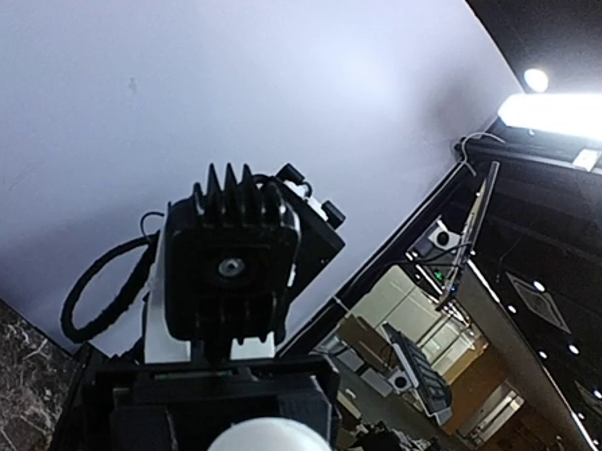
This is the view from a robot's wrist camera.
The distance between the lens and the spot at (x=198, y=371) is 17.0 cm.
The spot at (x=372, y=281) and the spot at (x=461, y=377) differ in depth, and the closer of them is the spot at (x=372, y=281).
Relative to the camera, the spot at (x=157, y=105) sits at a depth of 68.1 cm.
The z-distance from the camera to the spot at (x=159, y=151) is 69.6 cm.
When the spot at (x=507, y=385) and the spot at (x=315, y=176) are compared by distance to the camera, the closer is the spot at (x=315, y=176).
